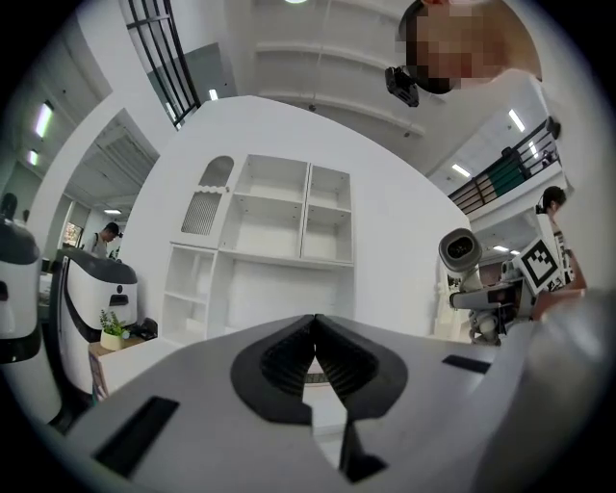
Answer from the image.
Which is closer: the point at 204,191, the point at 393,172?

The point at 204,191.

Find any shelves and give the pixel.

280,222

Of the point at 268,190 and the point at 182,301, which one is farther from the camera?

The point at 268,190.

